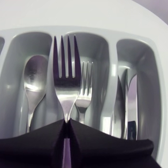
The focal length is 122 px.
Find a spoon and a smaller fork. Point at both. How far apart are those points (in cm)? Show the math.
Spoon: at (33, 75), depth ≈ 15.9 cm
Smaller fork: at (84, 85), depth ≈ 16.3 cm
Gap across the image ≈ 7.1 cm
Depth gap = 16.3 − 15.9 = 0.4 cm
Distance = √(gap across the image² + depth gap²) = √(7.1² + 0.4²) = 7.1 cm
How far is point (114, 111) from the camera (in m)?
0.157
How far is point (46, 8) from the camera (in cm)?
23.0
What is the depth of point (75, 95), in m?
0.111
